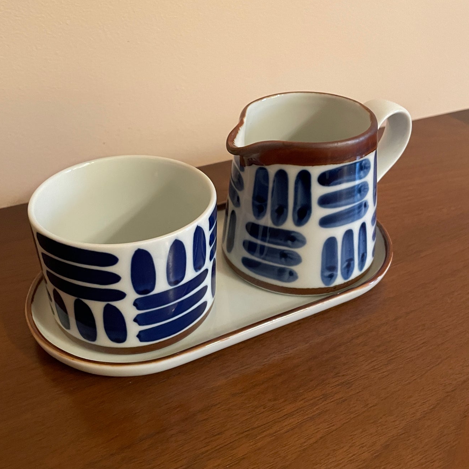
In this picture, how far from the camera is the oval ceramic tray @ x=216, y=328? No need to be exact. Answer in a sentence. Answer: In camera coordinates, the oval ceramic tray @ x=216, y=328 has a depth of 364 mm.
